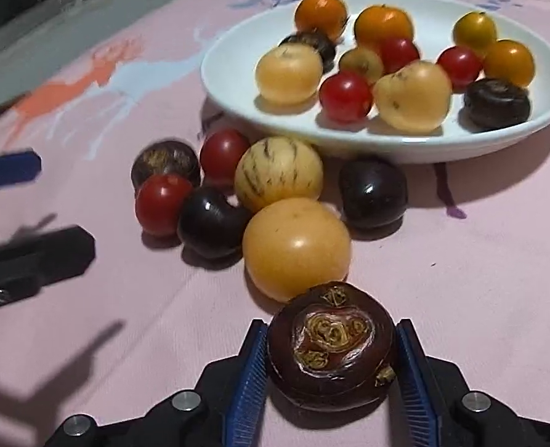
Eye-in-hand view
Which is nearest the camera out of the spot at (250, 104) and the spot at (92, 297)? the spot at (92, 297)
Find the distance between the spot at (363, 252) and the camera. ~159 mm
Say how far the spot at (507, 55) is from the spot at (250, 104). ~171 mm
Distance, the spot at (260, 255) to the spot at (293, 209)? ~22 mm
Checking: how far is the spot at (140, 327) from the spot at (92, 297)? ~36 mm
Where along the depth axis is the spot at (507, 55), counting from the camera? ~191 mm
How far off is the spot at (293, 209) from whoever took this picture? ~145 mm
